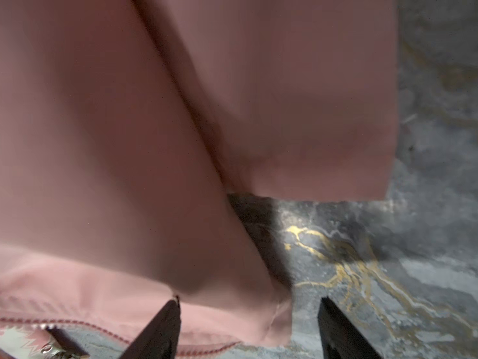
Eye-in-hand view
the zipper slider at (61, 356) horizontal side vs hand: left
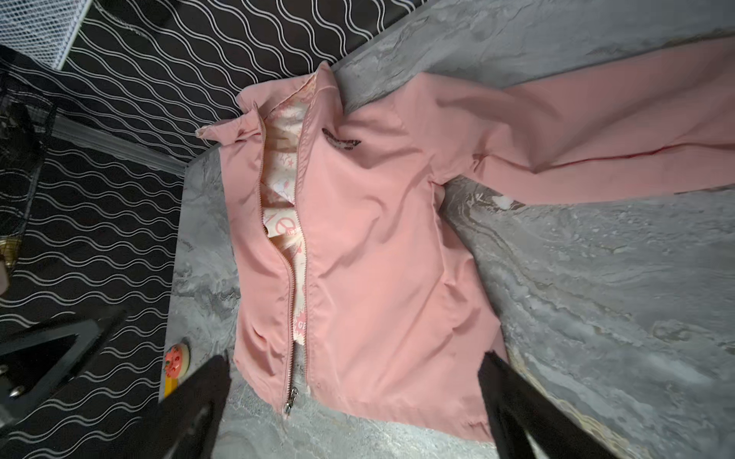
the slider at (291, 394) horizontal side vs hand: left
